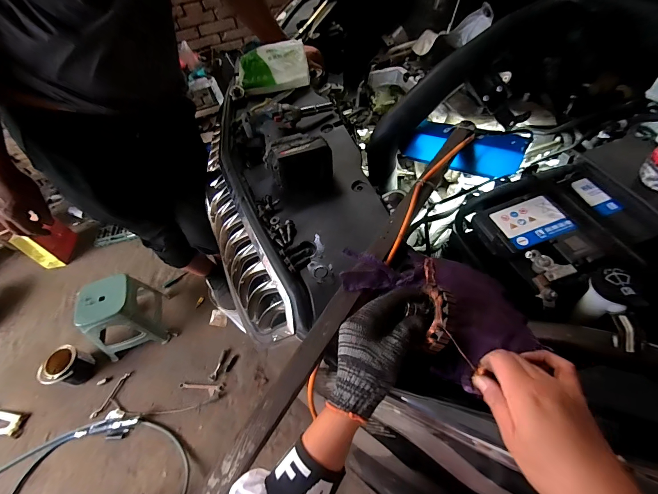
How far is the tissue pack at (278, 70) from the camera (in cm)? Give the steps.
Edge pixels: (238, 77), (308, 63)
True size ≈ 18.7 cm
Size in the image = sqrt((308 - 238)^2 + (77 - 63)^2) = 71 px
Focal length ≈ 320 px
Distance from the camera = focal length * true size / size in the image = 320 * 18.7 / 71 = 84.3 cm
